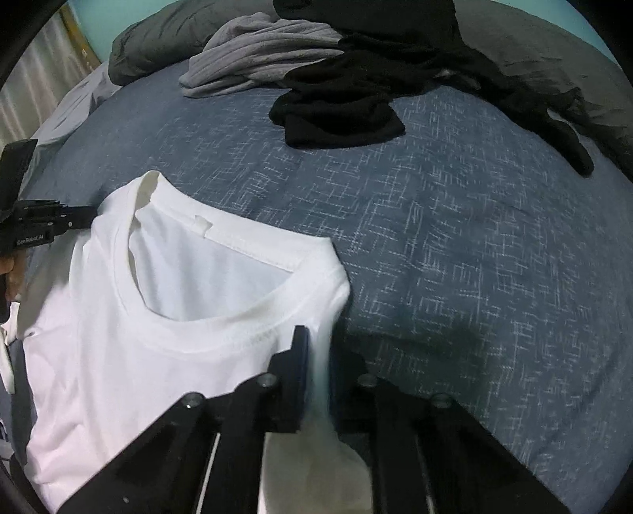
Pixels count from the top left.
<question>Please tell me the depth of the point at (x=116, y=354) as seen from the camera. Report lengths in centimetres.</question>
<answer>Close to 12.9 centimetres.</answer>
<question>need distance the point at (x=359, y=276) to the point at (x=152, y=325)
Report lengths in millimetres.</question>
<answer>approx 142 millimetres</answer>
